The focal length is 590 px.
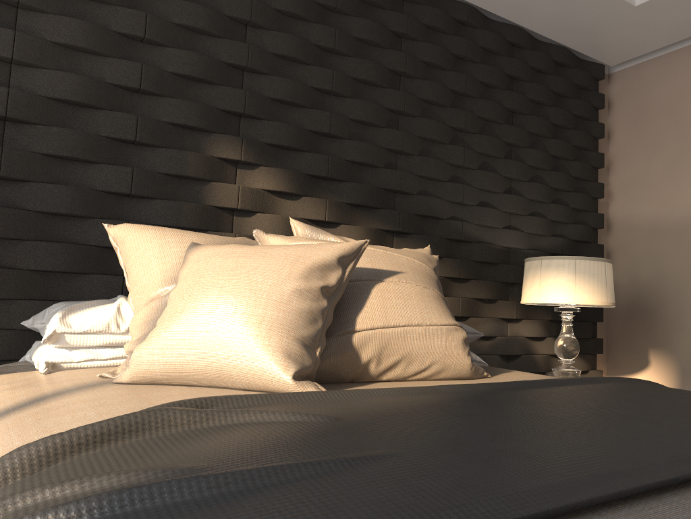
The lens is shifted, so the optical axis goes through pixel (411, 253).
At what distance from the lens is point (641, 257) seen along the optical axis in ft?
12.3

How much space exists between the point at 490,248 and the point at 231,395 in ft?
7.68

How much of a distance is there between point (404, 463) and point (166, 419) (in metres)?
0.36

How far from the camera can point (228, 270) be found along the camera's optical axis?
1408mm

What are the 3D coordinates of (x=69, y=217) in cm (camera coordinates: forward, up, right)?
(209, 13, -120)

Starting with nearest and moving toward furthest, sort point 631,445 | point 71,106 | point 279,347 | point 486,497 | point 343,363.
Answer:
point 486,497, point 631,445, point 279,347, point 343,363, point 71,106

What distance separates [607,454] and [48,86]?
2140mm

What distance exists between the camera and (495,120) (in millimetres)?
3319

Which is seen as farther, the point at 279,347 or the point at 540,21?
the point at 540,21

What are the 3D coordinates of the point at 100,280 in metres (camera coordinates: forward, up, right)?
(2.11, -0.09, -1.10)

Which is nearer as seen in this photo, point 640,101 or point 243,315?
point 243,315

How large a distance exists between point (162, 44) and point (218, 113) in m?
0.32

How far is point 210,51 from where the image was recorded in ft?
7.91

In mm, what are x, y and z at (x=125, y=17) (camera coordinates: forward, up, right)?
(2210, 879, -1060)

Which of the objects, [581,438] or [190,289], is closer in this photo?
[581,438]

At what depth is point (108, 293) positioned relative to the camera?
6.94 feet

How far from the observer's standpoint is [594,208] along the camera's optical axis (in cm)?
383

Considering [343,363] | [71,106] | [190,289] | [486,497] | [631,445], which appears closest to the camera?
[486,497]

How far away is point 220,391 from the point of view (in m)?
1.29

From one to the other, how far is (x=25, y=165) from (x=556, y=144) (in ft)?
8.97

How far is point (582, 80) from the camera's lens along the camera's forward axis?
3782mm

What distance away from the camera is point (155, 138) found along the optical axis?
224cm

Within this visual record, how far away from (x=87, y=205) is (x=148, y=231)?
0.51 meters
